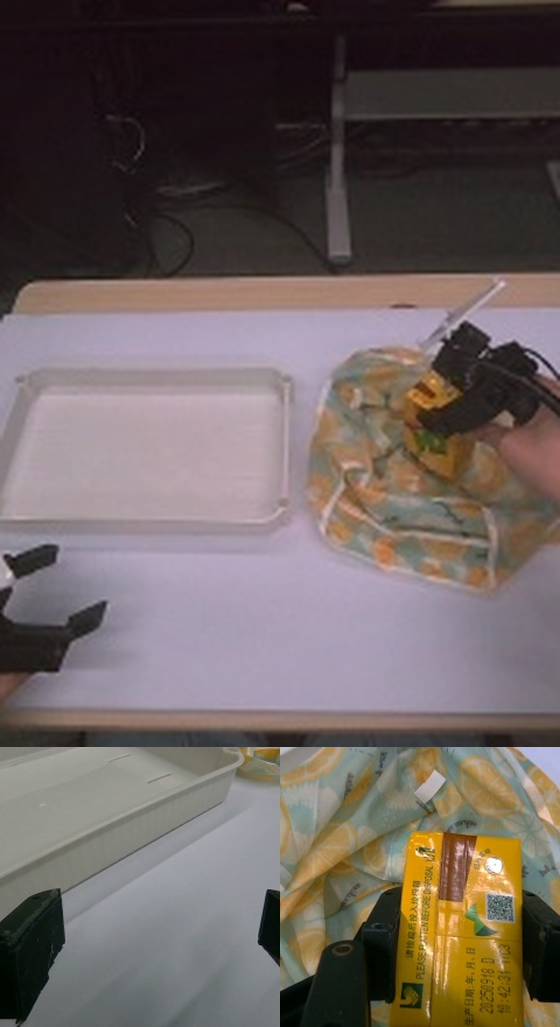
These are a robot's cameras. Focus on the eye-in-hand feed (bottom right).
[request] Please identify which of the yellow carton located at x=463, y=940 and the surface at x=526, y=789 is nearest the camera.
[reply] the yellow carton located at x=463, y=940
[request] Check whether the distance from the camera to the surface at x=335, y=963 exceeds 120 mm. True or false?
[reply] False.
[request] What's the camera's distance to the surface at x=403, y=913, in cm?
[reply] The surface at x=403, y=913 sits about 8 cm away.
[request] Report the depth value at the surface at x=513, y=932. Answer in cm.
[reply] Roughly 8 cm from the viewpoint.
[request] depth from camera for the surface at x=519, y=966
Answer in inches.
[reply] It's roughly 3 in from the lens.
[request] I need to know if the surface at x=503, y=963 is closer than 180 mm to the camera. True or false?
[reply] True.
